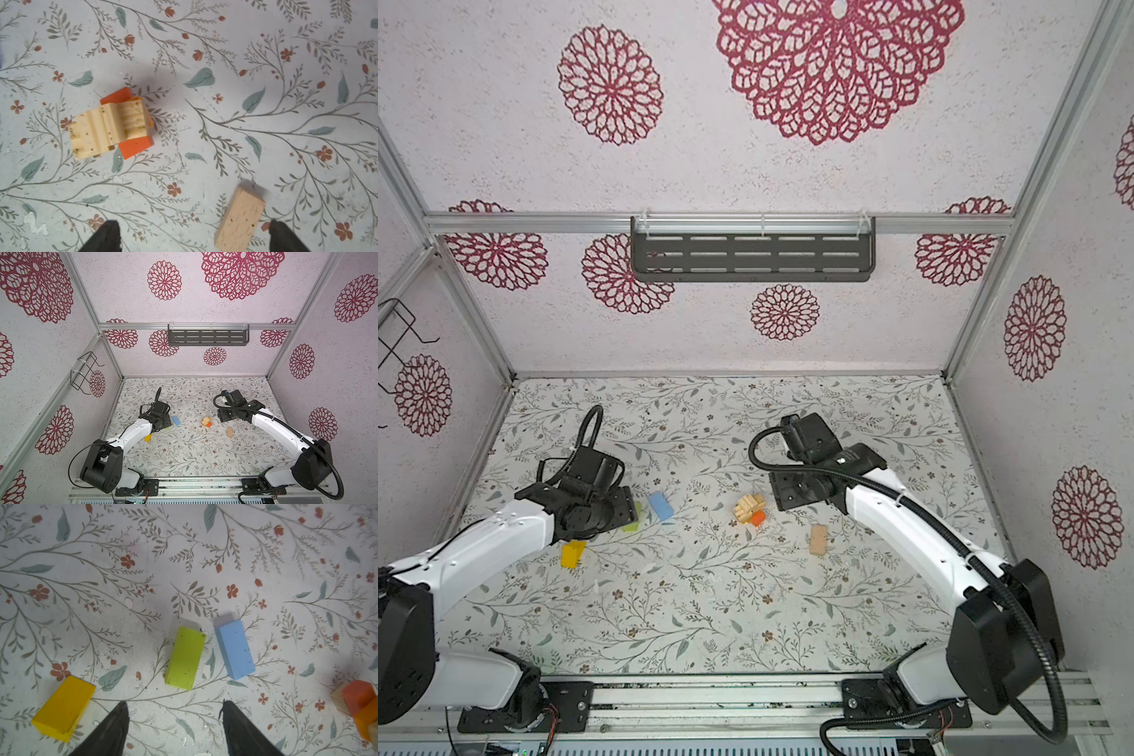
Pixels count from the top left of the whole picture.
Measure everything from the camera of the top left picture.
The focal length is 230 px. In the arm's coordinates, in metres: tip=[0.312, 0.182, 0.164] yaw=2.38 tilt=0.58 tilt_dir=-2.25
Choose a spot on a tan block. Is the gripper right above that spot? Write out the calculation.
Tan block: at (240, 226)
Spot straight below the gripper: (199, 171)
Offset right in the image ≈ 0.040 m
Offset up in the image ≈ -0.049 m
Image right, in the arm's axes = (cos(yaw), sin(yaw)) = (cos(2.38), sin(2.38)) = (-0.724, 0.690)
Image up, in the arm's axes = (-sin(yaw), cos(yaw)) = (-0.690, -0.724)
Move = offset right · image right + offset up · image up = 0.040 · (-0.724, 0.690) + (-0.049) · (-0.690, -0.724) = (0.005, 0.063) m
Goal = tip + move = (0.312, 0.182) + (0.005, 0.063) = (0.317, 0.245) m
Length of the move = √(0.005² + 0.063²) = 0.063 m
Lined up (within 0.02 m)? 0.063 ≥ 0.02, so no
